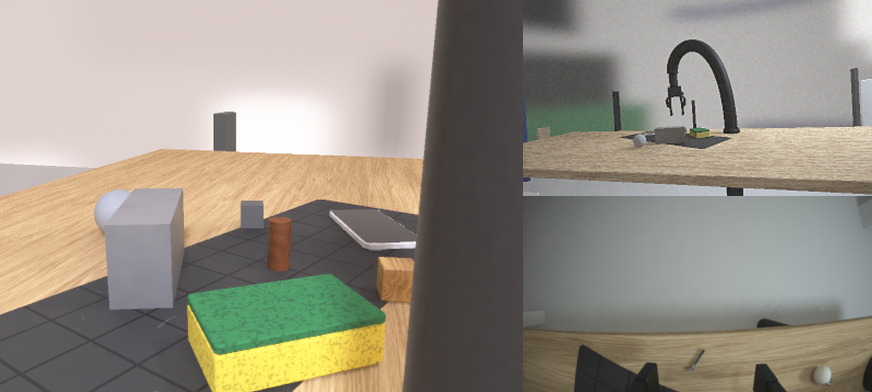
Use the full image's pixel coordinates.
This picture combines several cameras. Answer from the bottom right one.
1. I need to center on the bulb @ (822,375). Shift left or right?
right
2. how far forward along the gripper's axis is the bolt @ (696,361) relative to the finger tips
I need it in inches. Round it.
~3 inches
3. How far in the gripper's pointing direction does the bulb @ (822,375) lie beyond the fingertips? I need it in inches. Round it.
~3 inches
4. Left or right of the gripper: the bolt @ (696,361)?
left
5. How much up or down, in end-effector terms, separates the jaws' aim from the bulb @ (822,375)? I need it in inches. Round it.
down by 2 inches
